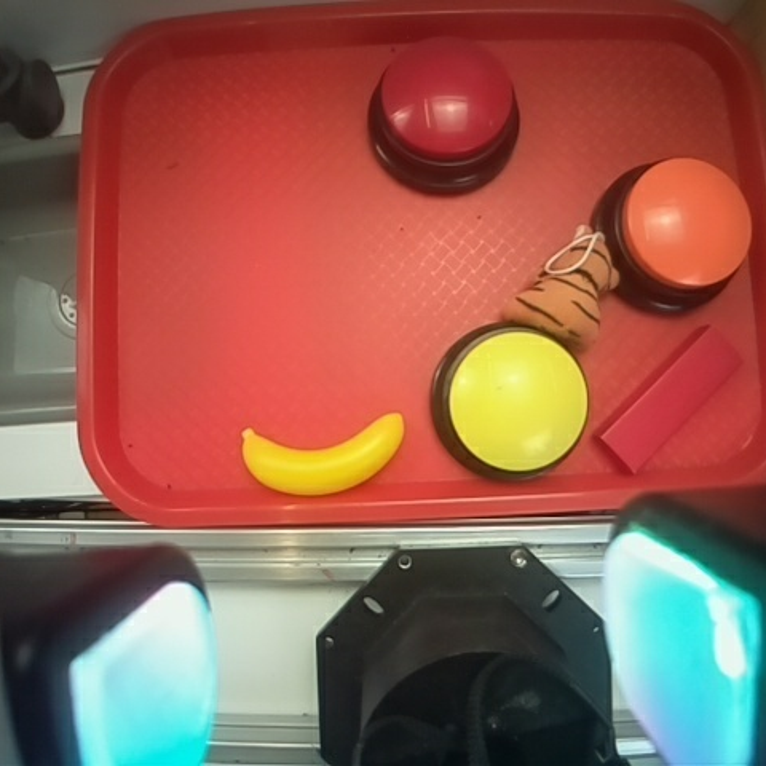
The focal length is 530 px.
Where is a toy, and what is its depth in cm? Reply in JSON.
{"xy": [567, 299], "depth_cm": 26.4}
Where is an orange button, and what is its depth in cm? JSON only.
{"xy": [685, 225], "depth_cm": 27.0}
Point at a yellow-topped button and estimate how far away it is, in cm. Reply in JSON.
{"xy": [514, 399], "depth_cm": 26.5}
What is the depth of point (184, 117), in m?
0.308
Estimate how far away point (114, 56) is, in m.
0.301
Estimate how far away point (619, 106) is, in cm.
31.5
